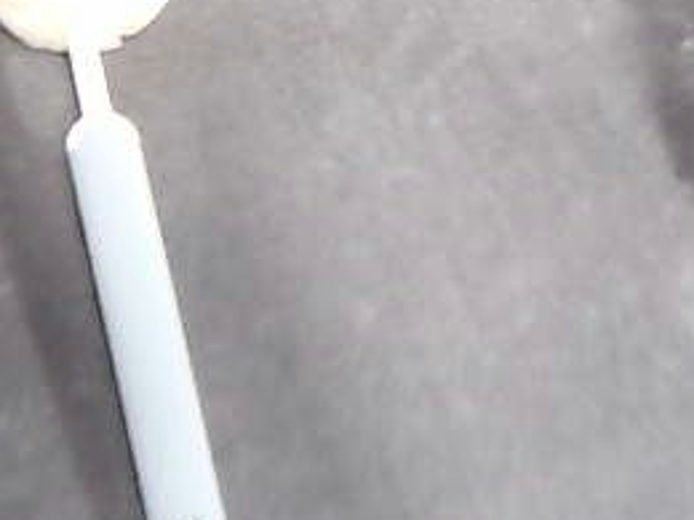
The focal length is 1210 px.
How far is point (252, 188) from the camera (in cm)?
36.9
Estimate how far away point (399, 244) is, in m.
0.37
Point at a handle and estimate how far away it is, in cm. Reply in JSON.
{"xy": [108, 164], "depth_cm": 33.0}
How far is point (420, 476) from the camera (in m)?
0.34
